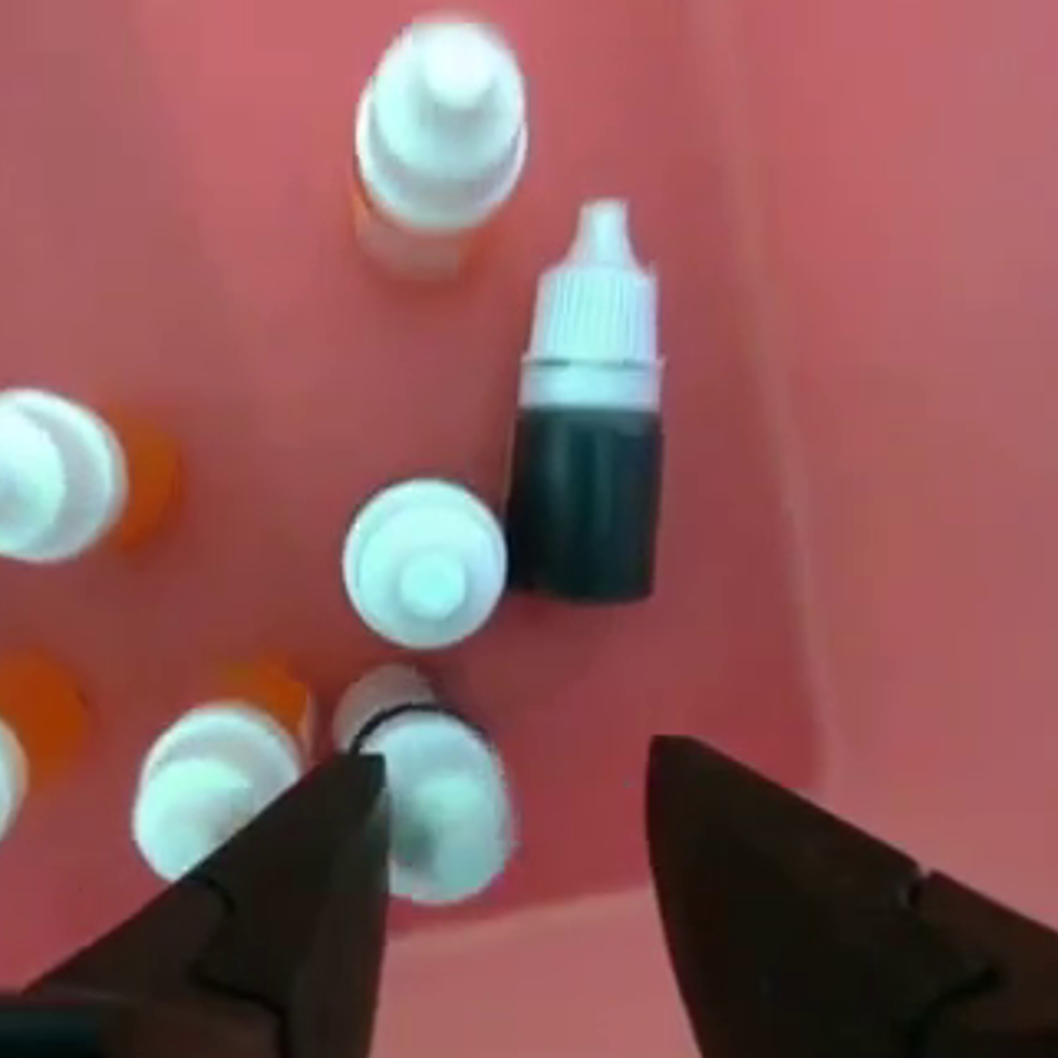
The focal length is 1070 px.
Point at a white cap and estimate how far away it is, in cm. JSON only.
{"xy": [423, 561], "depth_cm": 11.0}
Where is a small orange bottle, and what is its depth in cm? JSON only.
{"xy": [225, 759], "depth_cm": 11.3}
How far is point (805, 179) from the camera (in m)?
0.14
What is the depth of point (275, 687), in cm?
14.0
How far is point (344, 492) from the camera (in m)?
0.14
